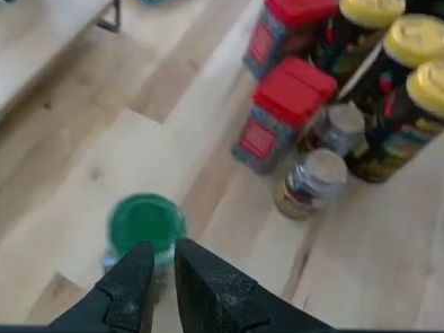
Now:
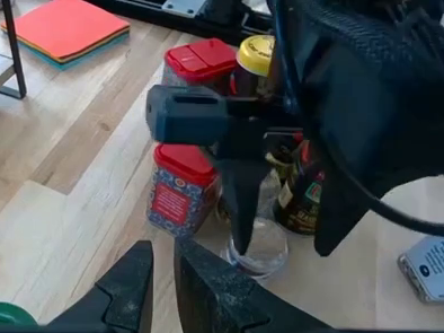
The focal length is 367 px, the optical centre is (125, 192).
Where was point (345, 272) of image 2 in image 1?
[408, 214]
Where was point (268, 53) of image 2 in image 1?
[374, 2]
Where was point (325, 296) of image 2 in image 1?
[387, 231]
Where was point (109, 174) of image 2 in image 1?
[198, 108]
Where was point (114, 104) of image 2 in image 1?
[201, 43]
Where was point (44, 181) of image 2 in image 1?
[140, 110]
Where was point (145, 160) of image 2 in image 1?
[231, 99]
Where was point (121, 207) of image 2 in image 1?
[208, 138]
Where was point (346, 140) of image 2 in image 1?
moved
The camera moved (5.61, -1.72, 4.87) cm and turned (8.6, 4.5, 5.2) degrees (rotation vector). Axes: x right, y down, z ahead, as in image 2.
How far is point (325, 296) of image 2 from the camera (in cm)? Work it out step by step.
Match in image 1: (387, 231)
Lens distortion: small
Corrected for the turn = (387, 231) rotated by (-8.6, -4.5, -5.2) degrees = (356, 262)
Shift in y = 262 - 296 = -34 px
Pixels from centre = 262 - 192 = 70 px
Depth = (focal length * move down - pixels from centre * move ahead) / shift = (367 * (-1.72) - 70 * 4.87) / (-34) = (-631.24 - 340.9) / (-34) = -972.14 / (-34) = 28.6 cm
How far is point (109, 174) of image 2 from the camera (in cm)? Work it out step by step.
Match in image 1: (198, 108)
Lens distortion: small
Corrected for the turn = (198, 108) rotated by (-8.6, -4.5, -5.2) degrees = (162, 160)
Shift in x = 162 - 109 = 53 px
Pixels from centre = 162 - 125 = 37 px
Depth = (focal length * move right - pixels from centre * move ahead) / shift = (367 * 5.61 - 37 * 4.87) / 53 = (2058.87 - 180.19) / 53 = 1878.68 / 53 = 35.4 cm
